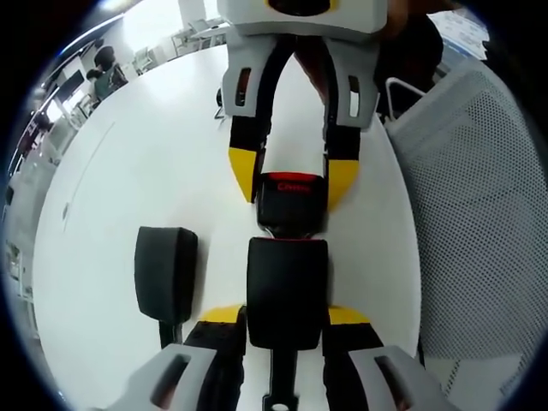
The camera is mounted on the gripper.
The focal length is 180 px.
### Distance to point <235, 129> exceeds distance to point <345, 83> by how much (millimetres)? No need to be exact.
Point <235, 129> is 27 mm farther back.

### What's the depth to point <354, 98> (millimetres)? No need to be exact.
Maybe 89 mm.

### Point <224, 134>: more than 76 mm from the lens or not? (Y/N)
Y

